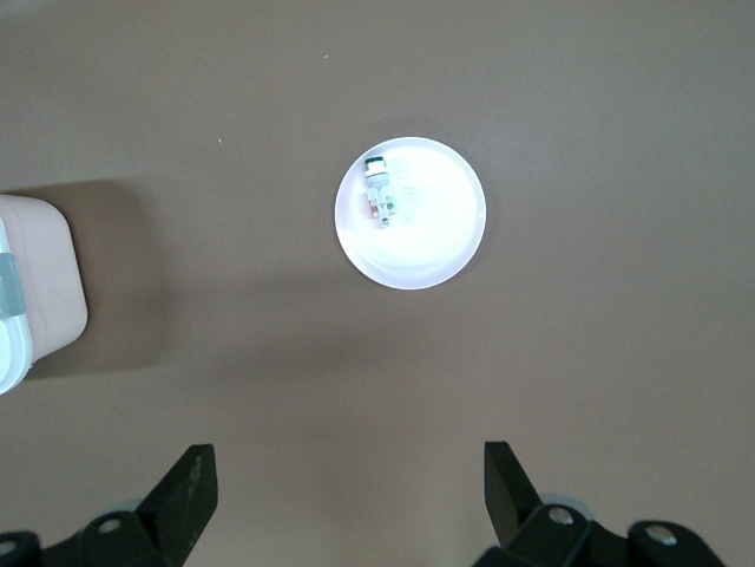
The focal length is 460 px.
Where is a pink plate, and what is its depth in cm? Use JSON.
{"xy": [439, 243], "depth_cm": 58.0}
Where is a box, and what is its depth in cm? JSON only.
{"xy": [35, 295], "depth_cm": 51.3}
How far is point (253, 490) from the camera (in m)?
0.65
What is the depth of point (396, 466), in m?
0.64
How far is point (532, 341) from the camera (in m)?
0.59
